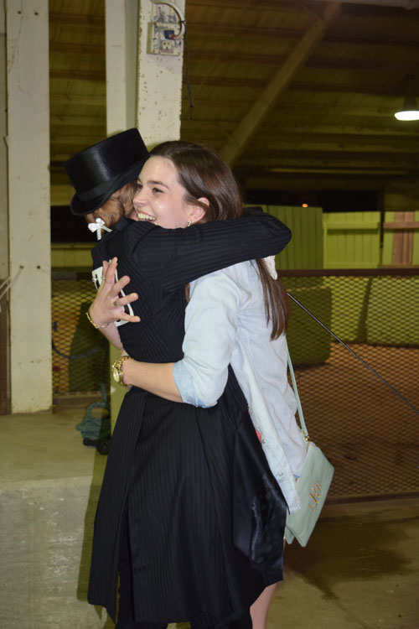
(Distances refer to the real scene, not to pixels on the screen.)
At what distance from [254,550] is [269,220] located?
28.9 inches

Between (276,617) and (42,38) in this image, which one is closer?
(276,617)

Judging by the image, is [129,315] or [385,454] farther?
[385,454]

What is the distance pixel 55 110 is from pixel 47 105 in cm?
734

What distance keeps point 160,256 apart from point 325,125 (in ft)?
38.6

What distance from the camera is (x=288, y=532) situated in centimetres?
166

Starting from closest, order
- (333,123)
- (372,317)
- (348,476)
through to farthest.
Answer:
(348,476) < (372,317) < (333,123)

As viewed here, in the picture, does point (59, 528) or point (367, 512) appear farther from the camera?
point (367, 512)

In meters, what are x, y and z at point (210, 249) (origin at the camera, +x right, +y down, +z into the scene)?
(0.00, -0.13, 1.38)

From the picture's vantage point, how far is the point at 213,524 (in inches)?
56.0

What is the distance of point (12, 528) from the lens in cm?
257

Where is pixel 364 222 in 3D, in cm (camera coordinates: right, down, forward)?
(304, -179, 1305)

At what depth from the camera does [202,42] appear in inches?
340

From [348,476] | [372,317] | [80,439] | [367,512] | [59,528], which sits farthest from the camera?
[372,317]

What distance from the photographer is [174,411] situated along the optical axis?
146 cm

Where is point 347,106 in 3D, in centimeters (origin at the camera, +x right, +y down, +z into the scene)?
(241, -364, 1167)

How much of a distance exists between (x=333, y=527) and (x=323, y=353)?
5249mm

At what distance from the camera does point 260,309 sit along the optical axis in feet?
4.90

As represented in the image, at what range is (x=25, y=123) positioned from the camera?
369cm

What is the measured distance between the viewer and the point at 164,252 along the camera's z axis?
1363 millimetres

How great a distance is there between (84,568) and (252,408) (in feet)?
4.94

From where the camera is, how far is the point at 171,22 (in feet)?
8.71

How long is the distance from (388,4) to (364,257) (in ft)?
31.3
